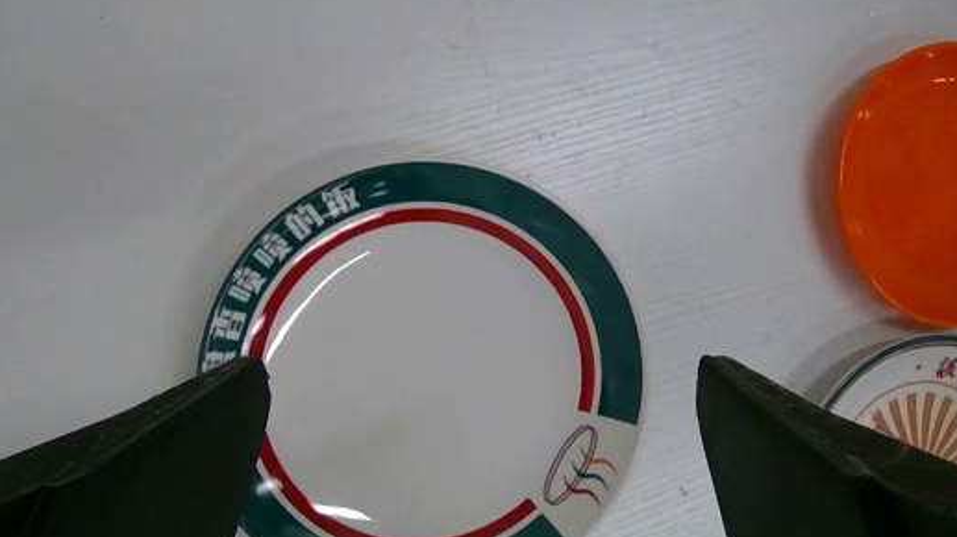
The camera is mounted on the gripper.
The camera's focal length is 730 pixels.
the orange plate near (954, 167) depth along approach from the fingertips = 21.6 centimetres.
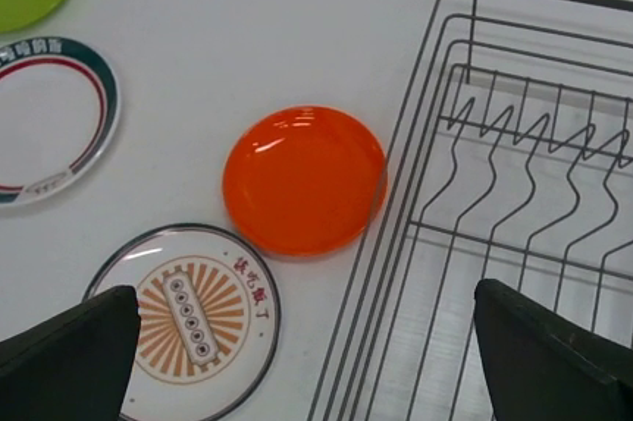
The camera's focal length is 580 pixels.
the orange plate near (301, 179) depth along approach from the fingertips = 29.4 centimetres.
